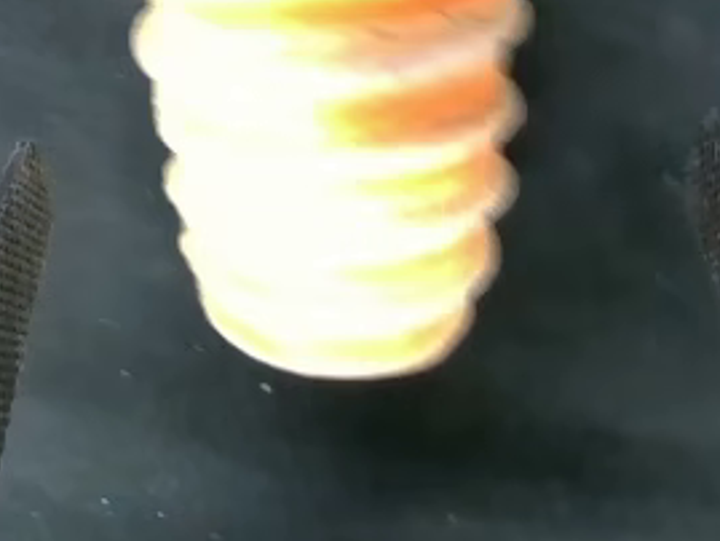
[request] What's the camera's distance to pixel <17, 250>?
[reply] 101 millimetres
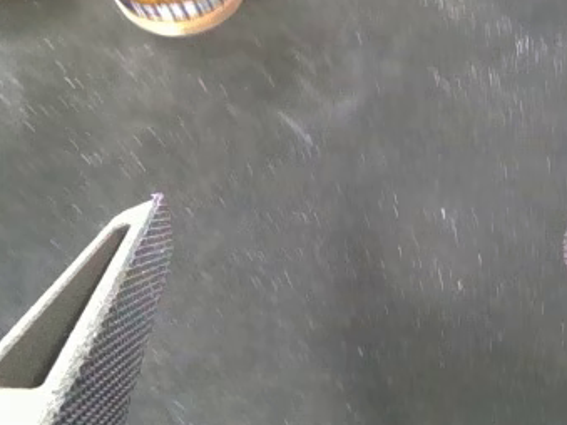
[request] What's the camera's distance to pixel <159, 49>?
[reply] 265 millimetres
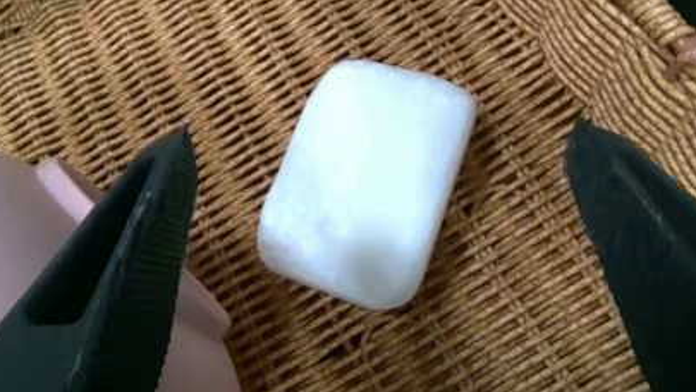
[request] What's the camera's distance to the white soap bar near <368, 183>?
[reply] 184 millimetres
